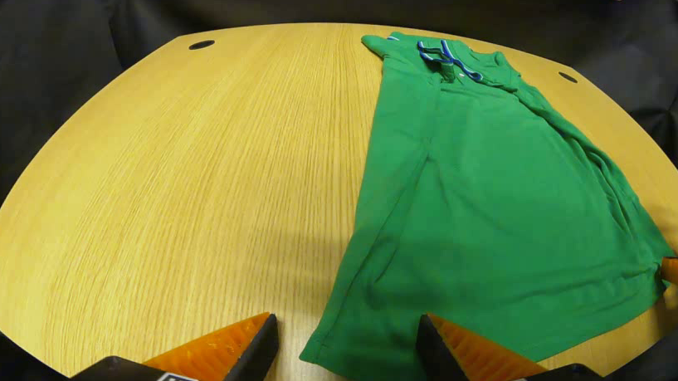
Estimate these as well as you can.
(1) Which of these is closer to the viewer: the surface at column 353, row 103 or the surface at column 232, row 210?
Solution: the surface at column 232, row 210
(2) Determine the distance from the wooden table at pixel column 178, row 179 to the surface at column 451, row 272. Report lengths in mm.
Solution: approximately 203 millimetres
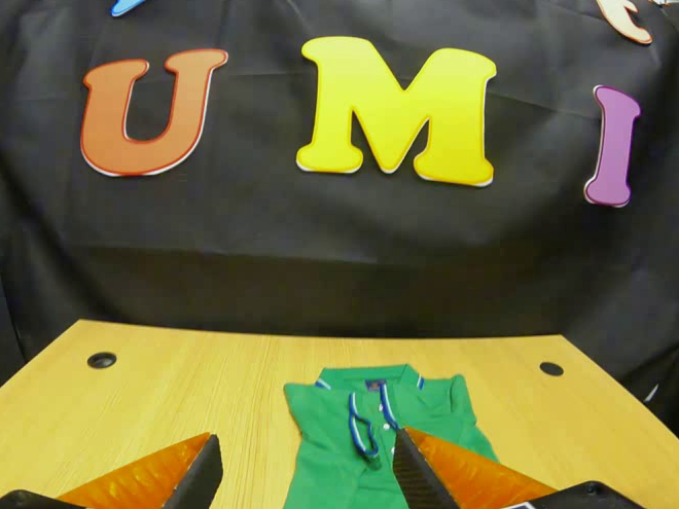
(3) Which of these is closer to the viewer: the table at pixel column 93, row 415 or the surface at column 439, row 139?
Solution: the table at pixel column 93, row 415
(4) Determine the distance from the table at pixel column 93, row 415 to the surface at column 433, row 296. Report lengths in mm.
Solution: approximately 607 millimetres
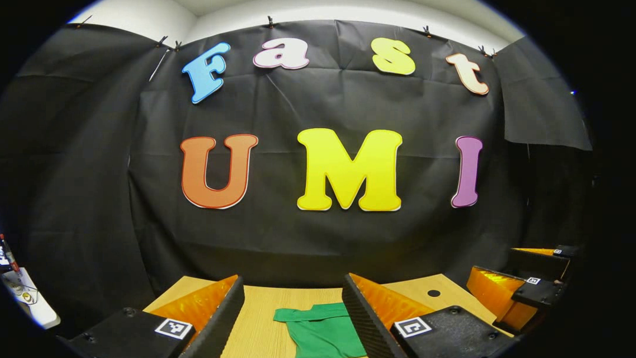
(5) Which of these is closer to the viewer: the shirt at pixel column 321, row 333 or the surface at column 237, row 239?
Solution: the shirt at pixel column 321, row 333
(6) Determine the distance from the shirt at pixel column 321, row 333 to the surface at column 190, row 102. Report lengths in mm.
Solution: approximately 939 millimetres
